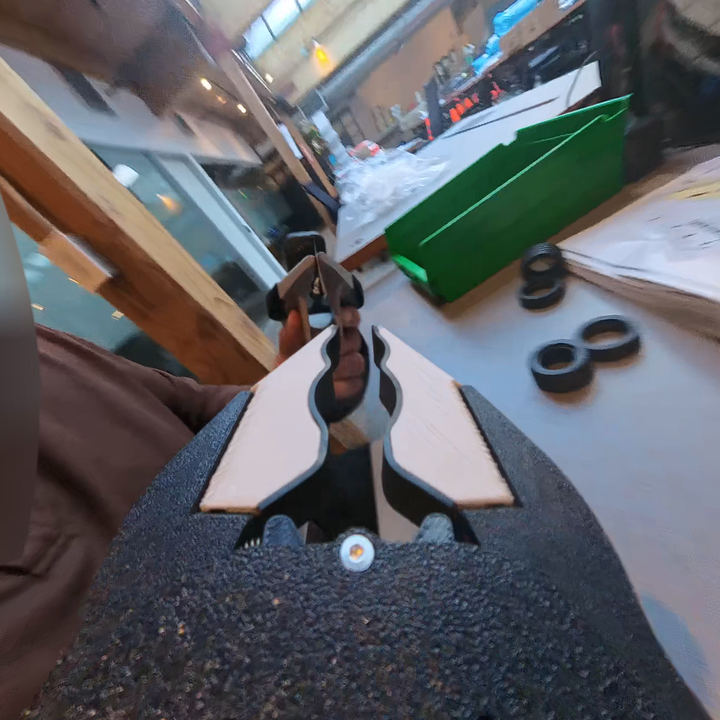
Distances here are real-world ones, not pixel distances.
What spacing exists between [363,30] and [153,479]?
689.3 centimetres

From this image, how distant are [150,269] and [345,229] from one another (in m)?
0.577

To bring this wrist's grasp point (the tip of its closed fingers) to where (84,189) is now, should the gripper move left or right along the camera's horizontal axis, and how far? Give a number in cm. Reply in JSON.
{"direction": "left", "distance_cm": 59.0}

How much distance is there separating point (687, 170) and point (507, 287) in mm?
233

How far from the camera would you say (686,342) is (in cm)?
21.8

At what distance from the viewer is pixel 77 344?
1.060 ft

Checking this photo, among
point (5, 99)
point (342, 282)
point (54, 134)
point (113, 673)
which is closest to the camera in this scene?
point (113, 673)

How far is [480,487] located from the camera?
6.7 centimetres

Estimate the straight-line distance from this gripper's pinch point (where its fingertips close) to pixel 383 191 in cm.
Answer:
76.8

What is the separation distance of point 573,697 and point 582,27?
12.672ft

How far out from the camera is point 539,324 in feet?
1.023

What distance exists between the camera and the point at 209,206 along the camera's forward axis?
4453 mm

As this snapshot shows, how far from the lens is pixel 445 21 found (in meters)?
4.545

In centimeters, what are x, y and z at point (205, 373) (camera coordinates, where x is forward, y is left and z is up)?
(87.6, 44.9, -3.9)

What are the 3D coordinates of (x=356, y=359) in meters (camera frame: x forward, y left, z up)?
(0.283, 0.004, 0.001)

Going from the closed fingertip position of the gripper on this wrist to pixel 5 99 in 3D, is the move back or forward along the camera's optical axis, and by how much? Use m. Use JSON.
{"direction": "forward", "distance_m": 0.440}

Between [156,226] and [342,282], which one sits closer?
[342,282]

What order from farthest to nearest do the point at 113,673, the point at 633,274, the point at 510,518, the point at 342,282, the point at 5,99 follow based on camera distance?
the point at 5,99
the point at 633,274
the point at 342,282
the point at 510,518
the point at 113,673

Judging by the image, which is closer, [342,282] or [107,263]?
[342,282]

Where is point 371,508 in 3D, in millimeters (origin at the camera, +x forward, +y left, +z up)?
(275, -11, -136)

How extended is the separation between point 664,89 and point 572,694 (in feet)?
2.021

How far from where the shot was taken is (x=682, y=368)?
207 millimetres

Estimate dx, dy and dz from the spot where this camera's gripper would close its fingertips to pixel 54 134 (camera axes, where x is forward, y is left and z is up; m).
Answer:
(0.505, 0.664, 0.476)

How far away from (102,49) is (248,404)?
18.378 ft

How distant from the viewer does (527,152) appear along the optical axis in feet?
1.704

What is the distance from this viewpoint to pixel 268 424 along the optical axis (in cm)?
8.2
